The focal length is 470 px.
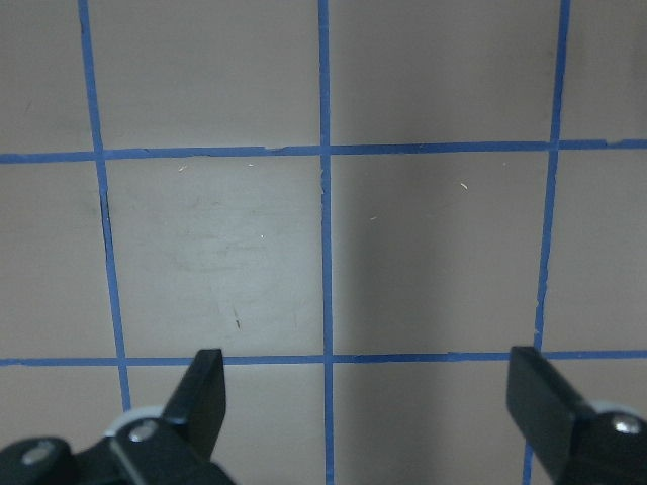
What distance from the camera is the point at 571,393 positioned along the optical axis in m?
0.114

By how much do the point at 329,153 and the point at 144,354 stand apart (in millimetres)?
313

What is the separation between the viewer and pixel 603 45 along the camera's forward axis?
1.556 feet

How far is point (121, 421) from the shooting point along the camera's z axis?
563 mm

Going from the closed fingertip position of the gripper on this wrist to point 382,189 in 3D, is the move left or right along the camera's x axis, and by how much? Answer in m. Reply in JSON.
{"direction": "right", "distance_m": 0.043}

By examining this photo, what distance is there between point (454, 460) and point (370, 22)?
1.657ft

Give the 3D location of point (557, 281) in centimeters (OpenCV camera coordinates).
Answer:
(25.1, 4.5, 52.4)

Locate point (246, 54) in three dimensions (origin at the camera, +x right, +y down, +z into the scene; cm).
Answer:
(-8.7, -18.9, 47.9)

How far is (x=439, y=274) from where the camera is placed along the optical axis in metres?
0.524

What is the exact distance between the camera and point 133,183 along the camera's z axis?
506mm

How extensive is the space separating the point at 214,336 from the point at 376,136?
28.7 cm

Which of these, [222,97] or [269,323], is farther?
[269,323]

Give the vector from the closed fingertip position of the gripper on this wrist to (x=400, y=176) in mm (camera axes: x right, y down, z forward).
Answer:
(62, -107, 343)

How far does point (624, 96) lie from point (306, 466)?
544 mm

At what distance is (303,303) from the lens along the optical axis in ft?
1.744

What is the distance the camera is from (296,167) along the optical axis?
1.644ft

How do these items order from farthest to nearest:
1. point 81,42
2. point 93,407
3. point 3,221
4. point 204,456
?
point 93,407, point 3,221, point 81,42, point 204,456

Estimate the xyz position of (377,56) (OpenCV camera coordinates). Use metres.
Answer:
(0.046, -0.187, 0.478)

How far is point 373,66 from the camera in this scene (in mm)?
480

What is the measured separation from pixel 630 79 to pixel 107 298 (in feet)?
1.986

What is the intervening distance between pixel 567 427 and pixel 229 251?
17.55 inches

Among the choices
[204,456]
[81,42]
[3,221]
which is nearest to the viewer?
[204,456]

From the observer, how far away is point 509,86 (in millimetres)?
483

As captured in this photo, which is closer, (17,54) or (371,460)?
(17,54)

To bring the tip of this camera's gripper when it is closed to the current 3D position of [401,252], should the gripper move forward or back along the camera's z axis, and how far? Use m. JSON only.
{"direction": "forward", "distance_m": 0.360}

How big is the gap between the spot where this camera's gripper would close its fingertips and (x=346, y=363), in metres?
0.400

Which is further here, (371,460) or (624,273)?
(371,460)
